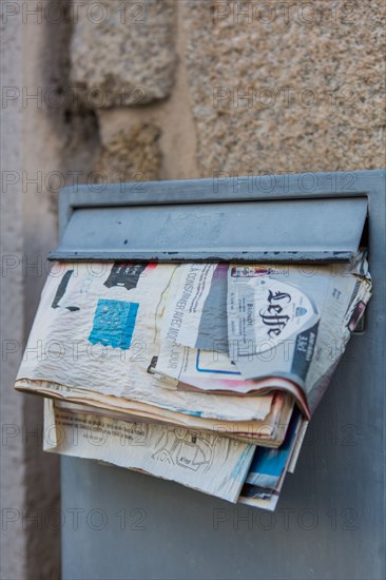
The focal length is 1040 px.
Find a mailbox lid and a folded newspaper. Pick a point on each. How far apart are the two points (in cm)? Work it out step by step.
Mailbox lid: pixel (214, 231), depth ≈ 83.1 cm
Folded newspaper: pixel (192, 367), depth ≈ 77.3 cm
Offset in the image plane ≈ 10.5 cm
Depth offset = 83.1 - 77.3 = 5.8 cm
Total distance = √(offset in the image plane² + depth offset²) = √(10.5² + 5.8²) = 12.0 cm
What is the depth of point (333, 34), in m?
0.941
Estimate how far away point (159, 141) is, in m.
1.060
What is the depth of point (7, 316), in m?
1.035
